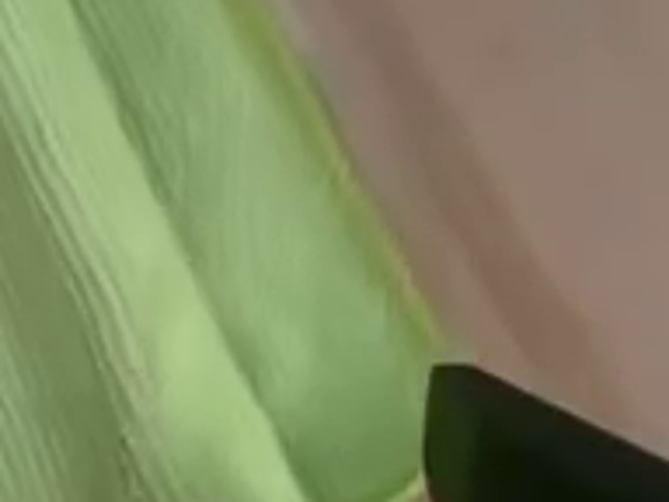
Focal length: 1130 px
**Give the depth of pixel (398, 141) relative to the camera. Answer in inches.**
6.3 inches

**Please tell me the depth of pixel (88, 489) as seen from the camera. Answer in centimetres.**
16.4 centimetres

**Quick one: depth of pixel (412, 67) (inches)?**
6.3 inches

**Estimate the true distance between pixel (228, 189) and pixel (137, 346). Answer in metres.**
0.026 metres

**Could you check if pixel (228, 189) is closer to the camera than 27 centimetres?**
Yes

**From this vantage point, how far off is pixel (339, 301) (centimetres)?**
16.1 centimetres

